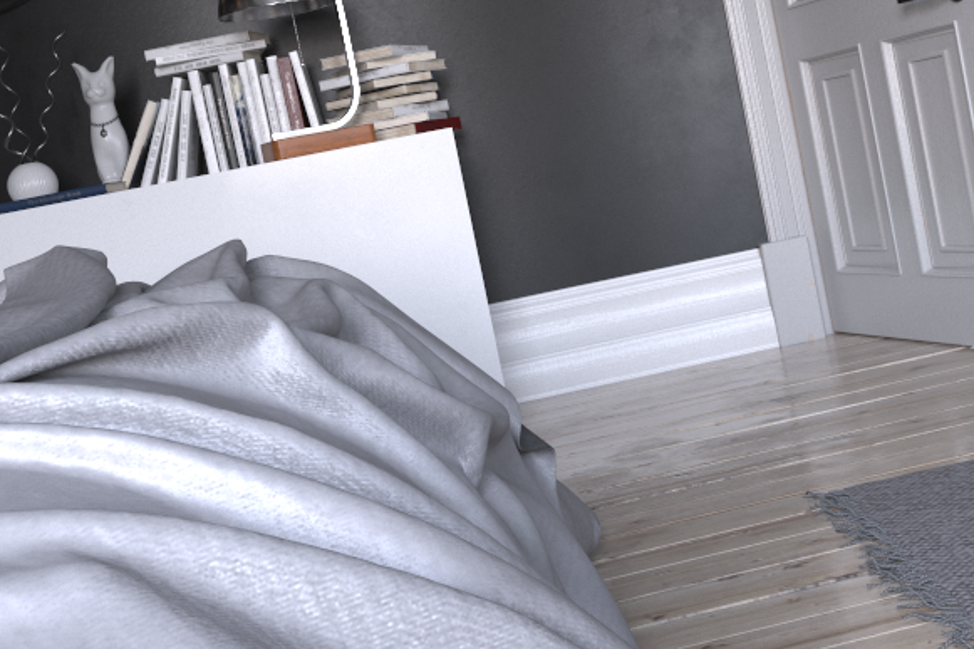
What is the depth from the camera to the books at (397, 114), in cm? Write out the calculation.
Edge pixels: (357, 117), (449, 108)
Physical size across the line of sight ≈ 27.3 cm
Size in the image = √((449 − 357)² + (117 − 108)²) = 92 px
Focal length ≈ 1490 px
Depth = focal length × physical size / size in the image = 1490 × 27.3 / 92 = 442.1 cm
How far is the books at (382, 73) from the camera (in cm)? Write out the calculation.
Edge pixels: (321, 90), (443, 61)
Physical size across the line of sight ≈ 37.1 cm
Size in the image = √((443 − 321)² + (90 − 61)²) = 125 px
Depth = focal length × physical size / size in the image = 1490 × 37.1 / 125 = 442.2 cm
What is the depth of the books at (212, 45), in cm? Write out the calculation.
Edge pixels: (144, 57), (265, 37)
Physical size across the line of sight ≈ 35.8 cm
Size in the image = √((265 − 144)² + (57 − 37)²) = 123 px
Depth = focal length × physical size / size in the image = 1490 × 35.8 / 123 = 433.7 cm
